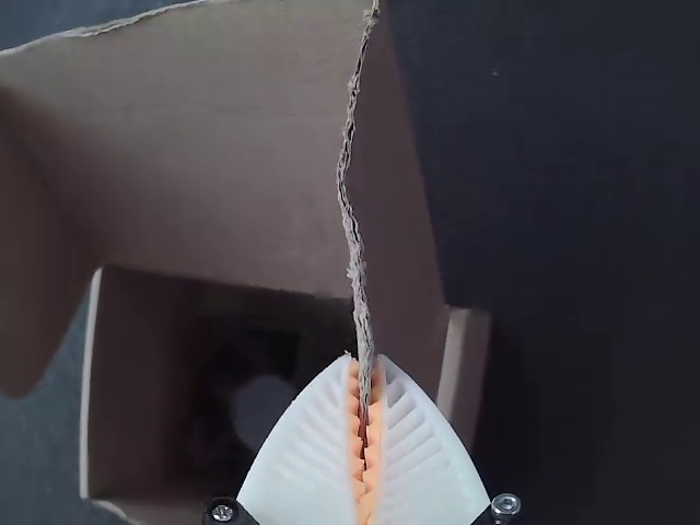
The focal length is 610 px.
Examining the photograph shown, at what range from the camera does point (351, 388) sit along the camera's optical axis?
138mm

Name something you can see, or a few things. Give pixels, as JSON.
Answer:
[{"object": "dark ring", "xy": [246, 405]}]

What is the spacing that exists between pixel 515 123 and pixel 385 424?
0.715 ft

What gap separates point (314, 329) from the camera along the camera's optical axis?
302 millimetres

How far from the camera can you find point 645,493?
0.254 m

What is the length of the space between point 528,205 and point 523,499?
0.149 metres

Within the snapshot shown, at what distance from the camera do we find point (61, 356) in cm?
38.7

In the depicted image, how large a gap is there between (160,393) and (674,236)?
28.3 centimetres

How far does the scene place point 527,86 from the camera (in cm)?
29.7

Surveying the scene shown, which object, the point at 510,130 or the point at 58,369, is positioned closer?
the point at 510,130

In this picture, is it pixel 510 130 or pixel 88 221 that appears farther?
pixel 510 130

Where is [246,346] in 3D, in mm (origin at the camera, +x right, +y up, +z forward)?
(-57, -36, 301)

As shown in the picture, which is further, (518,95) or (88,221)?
(518,95)

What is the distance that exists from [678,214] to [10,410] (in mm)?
492

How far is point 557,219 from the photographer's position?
28.6cm

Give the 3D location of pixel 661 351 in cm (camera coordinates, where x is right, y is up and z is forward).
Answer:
(14.9, -3.8, 26.1)

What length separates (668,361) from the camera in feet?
0.848

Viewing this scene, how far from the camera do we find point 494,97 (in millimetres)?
302
